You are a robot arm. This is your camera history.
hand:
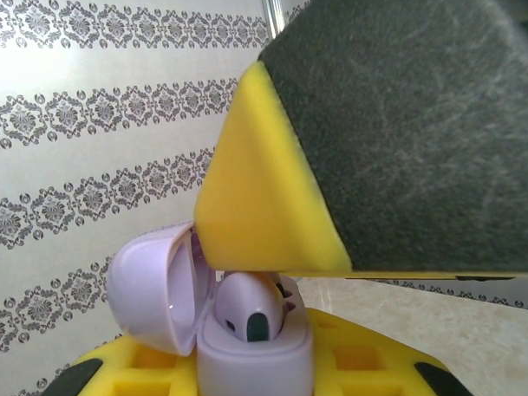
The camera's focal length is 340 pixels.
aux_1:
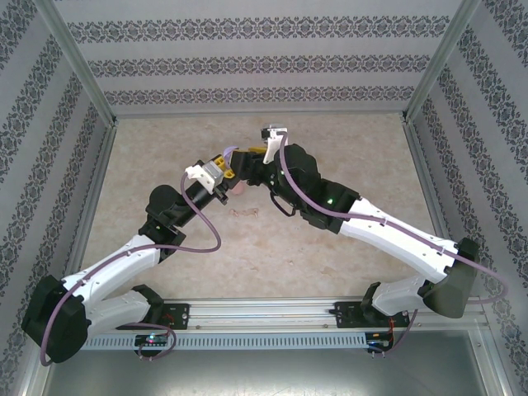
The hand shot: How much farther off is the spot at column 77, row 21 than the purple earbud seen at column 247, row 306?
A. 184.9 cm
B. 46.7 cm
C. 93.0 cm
B
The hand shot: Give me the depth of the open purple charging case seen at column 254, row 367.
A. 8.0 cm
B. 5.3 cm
B
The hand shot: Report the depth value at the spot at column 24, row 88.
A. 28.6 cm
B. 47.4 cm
B
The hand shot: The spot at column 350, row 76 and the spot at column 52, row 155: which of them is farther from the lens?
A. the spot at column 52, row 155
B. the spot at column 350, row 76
A
